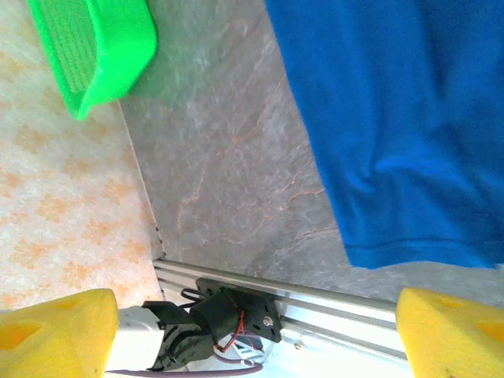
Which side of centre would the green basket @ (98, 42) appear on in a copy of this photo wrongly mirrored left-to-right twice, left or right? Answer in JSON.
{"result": "left"}
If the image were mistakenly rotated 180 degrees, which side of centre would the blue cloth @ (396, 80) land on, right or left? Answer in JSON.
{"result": "left"}
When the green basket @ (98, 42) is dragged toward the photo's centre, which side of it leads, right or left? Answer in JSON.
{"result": "right"}
